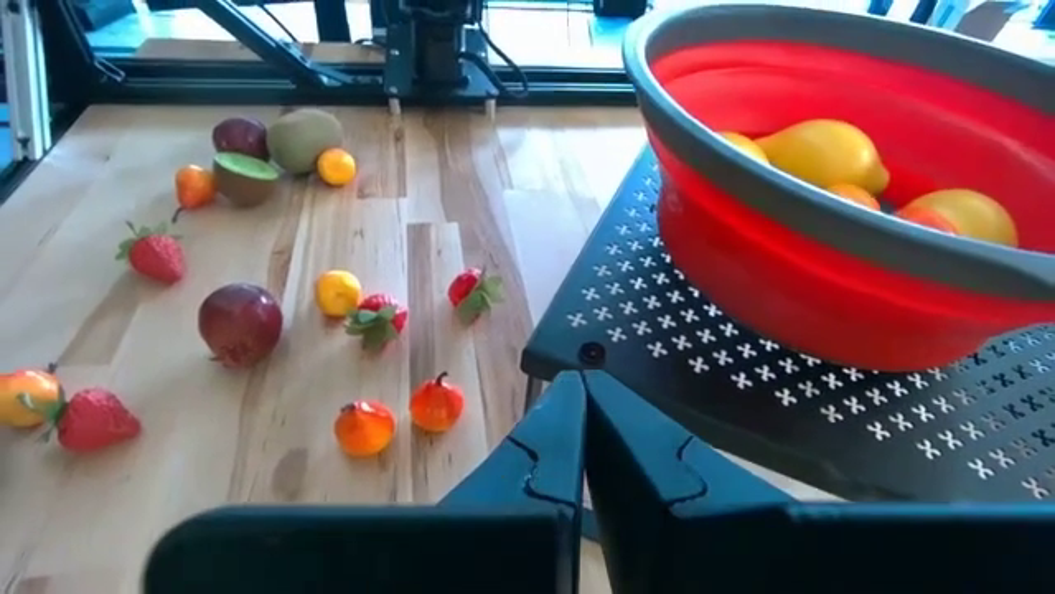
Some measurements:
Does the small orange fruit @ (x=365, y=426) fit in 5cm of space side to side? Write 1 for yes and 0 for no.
1
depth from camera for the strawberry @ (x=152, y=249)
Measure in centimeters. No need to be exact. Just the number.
37
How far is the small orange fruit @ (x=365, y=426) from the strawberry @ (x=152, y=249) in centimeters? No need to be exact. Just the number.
22
